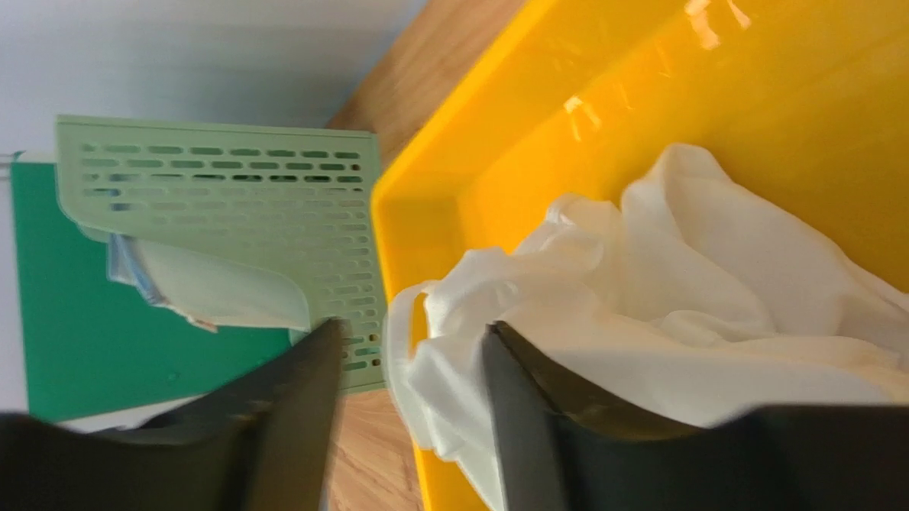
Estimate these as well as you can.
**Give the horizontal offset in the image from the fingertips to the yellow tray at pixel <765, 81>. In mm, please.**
Approximately 133 mm right.

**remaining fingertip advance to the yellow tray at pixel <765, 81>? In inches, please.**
Estimated 4 in.

